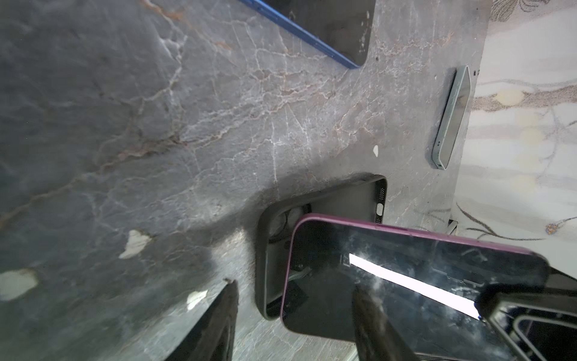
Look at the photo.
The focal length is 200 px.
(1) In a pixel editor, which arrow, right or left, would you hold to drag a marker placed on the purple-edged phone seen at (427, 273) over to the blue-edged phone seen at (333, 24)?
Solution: left
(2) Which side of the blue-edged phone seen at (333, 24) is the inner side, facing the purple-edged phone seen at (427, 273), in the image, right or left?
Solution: right
